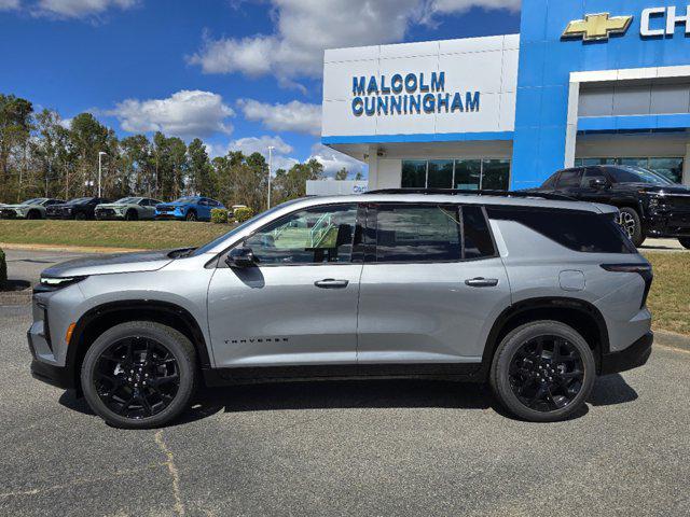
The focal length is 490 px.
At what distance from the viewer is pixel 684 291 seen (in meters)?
7.55

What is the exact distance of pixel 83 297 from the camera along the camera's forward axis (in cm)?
338

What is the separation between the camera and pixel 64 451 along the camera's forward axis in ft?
10.4

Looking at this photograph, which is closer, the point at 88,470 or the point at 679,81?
the point at 88,470

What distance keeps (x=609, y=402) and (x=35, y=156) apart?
62152 millimetres

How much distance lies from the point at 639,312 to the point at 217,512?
10.8 ft

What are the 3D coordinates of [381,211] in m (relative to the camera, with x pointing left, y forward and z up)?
(-0.27, 3.71, 0.36)

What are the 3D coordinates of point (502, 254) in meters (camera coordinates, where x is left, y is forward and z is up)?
(-1.19, 3.68, 0.03)

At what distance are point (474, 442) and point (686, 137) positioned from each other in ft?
73.6

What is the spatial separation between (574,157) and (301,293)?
2042 centimetres

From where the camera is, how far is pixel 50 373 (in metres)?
3.46

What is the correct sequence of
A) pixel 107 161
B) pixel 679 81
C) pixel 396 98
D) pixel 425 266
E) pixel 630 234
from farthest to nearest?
pixel 107 161 → pixel 396 98 → pixel 679 81 → pixel 630 234 → pixel 425 266

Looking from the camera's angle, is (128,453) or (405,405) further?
(405,405)

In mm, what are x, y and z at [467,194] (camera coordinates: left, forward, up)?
(-968, 3869, 507)

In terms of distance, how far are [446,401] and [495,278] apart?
4.00 feet

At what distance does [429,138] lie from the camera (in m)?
23.1

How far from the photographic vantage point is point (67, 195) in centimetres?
5791

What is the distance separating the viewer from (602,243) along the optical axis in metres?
3.79

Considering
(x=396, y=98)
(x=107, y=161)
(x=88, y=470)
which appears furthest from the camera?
(x=107, y=161)

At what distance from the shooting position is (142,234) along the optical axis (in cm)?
2058

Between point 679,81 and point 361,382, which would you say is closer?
point 361,382

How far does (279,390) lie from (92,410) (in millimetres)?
1494

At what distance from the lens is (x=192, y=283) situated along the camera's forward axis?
11.3ft
